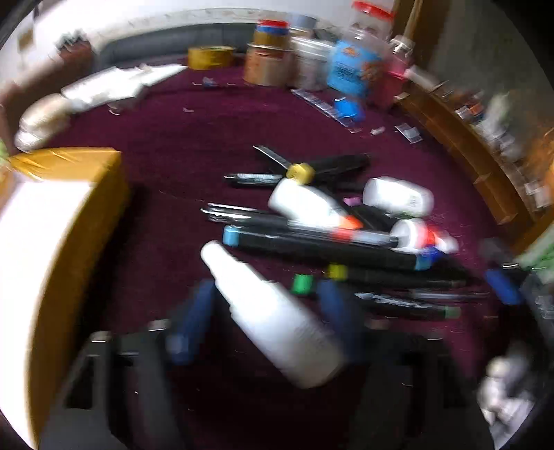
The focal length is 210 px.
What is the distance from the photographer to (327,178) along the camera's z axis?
185mm

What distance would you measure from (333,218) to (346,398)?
0.416 feet

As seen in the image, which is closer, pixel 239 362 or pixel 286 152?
pixel 239 362

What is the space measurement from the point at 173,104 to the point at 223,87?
114 millimetres

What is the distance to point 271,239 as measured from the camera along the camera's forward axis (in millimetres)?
142

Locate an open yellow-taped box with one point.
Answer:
[52,249]

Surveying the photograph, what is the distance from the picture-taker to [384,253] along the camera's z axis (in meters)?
0.132

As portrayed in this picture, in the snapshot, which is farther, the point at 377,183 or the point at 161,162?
the point at 161,162

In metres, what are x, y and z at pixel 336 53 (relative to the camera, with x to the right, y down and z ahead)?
(0.133, -0.333, 0.290)

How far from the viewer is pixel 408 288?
13.4 centimetres

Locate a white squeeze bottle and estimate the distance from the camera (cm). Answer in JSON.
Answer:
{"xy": [277, 318], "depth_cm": 10.1}

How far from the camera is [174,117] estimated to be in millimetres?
275

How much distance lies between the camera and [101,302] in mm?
115

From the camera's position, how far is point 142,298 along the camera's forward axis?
124mm

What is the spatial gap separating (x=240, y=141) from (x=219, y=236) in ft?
0.442

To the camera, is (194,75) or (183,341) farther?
(194,75)

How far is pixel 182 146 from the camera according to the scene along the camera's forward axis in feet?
0.748

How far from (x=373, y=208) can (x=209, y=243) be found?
142 millimetres

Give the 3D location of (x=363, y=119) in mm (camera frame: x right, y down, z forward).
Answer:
(169, -190, 313)
